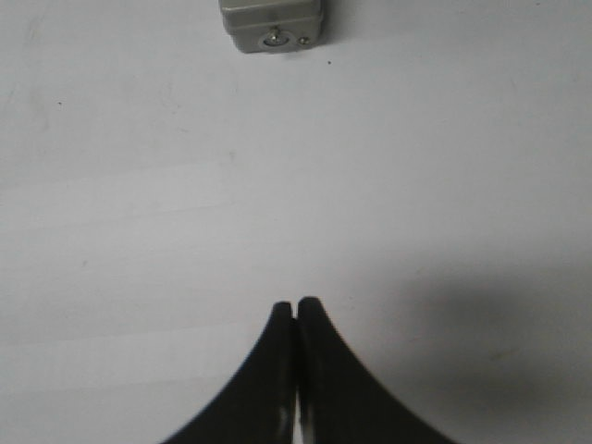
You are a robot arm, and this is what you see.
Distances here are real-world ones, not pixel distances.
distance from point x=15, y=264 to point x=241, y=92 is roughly 18 cm
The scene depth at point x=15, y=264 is 30 cm.
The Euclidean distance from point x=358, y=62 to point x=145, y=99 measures 14 cm.
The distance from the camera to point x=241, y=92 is 30 cm.
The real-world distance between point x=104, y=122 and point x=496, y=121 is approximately 25 cm.
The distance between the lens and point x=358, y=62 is 30 cm.
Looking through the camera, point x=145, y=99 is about 31 cm away.
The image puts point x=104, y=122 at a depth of 31 cm.
